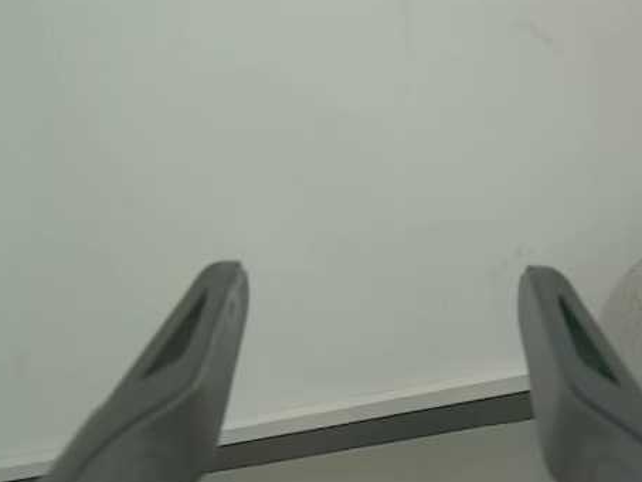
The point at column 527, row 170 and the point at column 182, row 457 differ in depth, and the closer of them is the point at column 182, row 457.
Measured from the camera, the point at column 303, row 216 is 70.3 cm away.
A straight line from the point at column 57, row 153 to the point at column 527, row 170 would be 46.1 cm long.
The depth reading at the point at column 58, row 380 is 84.0 cm.
